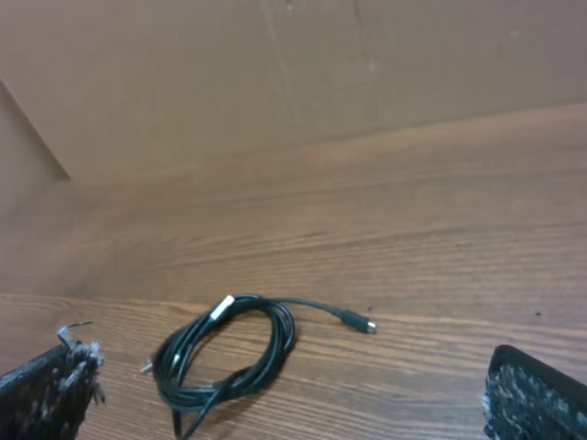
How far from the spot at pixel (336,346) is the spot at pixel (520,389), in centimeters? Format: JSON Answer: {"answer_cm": 27.5}
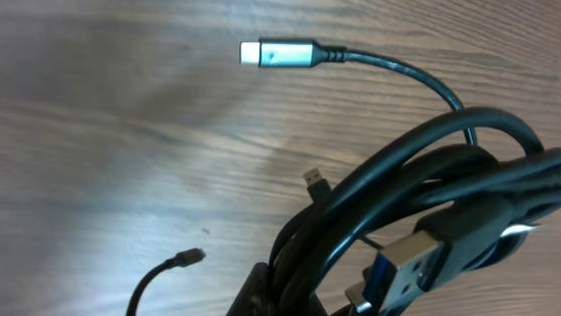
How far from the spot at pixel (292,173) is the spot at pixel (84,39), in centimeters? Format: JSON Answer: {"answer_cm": 19.2}
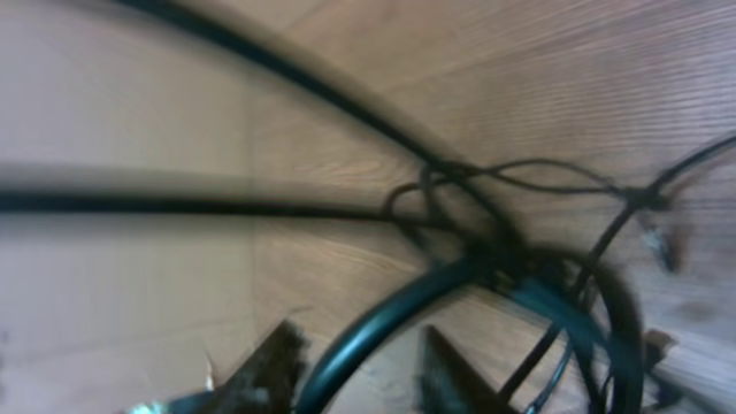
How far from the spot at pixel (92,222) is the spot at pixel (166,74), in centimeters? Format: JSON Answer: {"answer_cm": 32.2}
